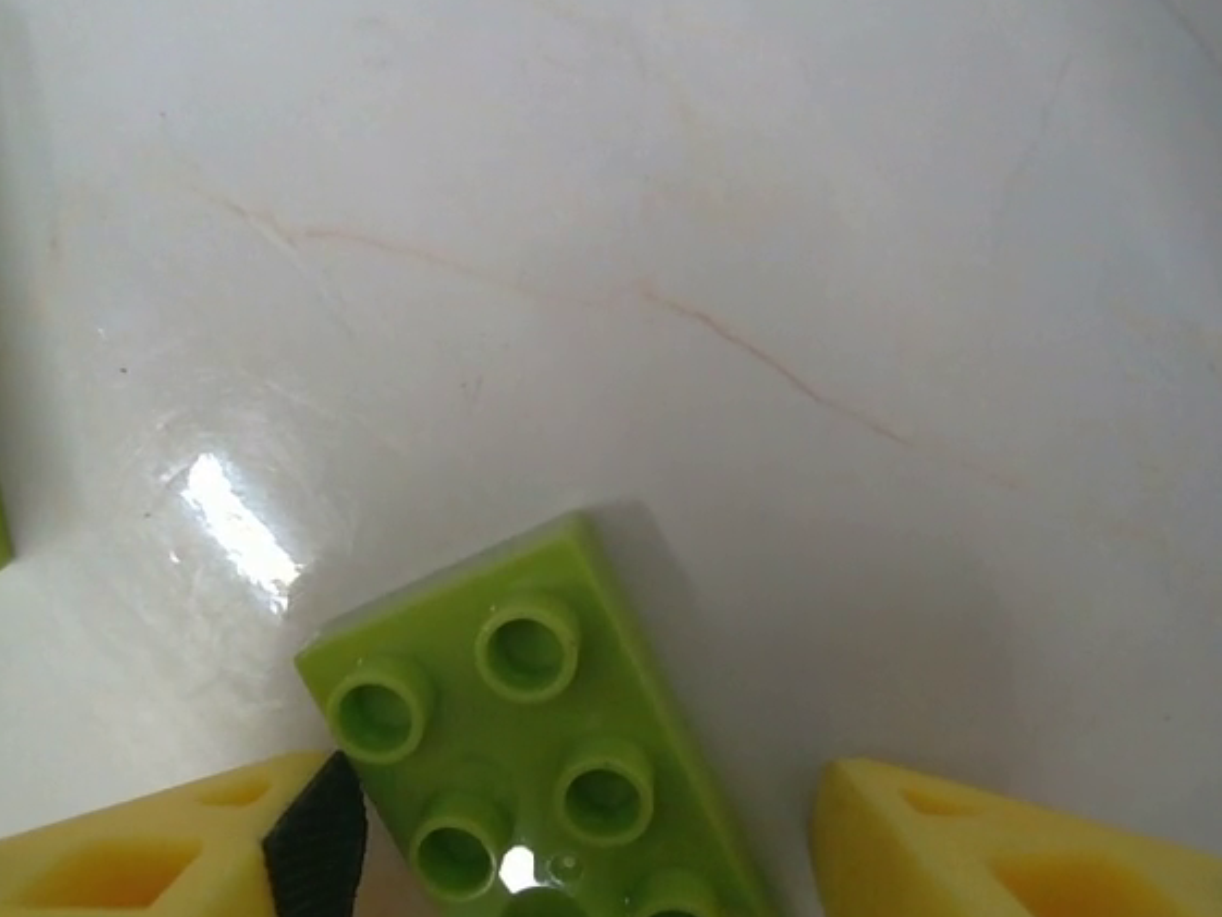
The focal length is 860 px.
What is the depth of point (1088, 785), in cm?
8.8
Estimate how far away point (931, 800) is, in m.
0.079
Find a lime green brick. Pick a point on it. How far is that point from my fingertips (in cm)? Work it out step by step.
Where the fingertips would meet: at (594, 794), depth ≈ 9.4 cm
Lime green brick: at (539, 783), depth ≈ 8.6 cm
Forward = object depth - fingertip depth = 8.6 - 9.4 = -0.8 cm
Right of the fingertips ≈ -0.6 cm
Down from the fingertips ≈ -0.4 cm
Distance = √(forward² + right² + down²) = √((-0.8)² + (-0.6)² + (-0.4)²) = 1.1 cm
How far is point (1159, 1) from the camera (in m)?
0.073
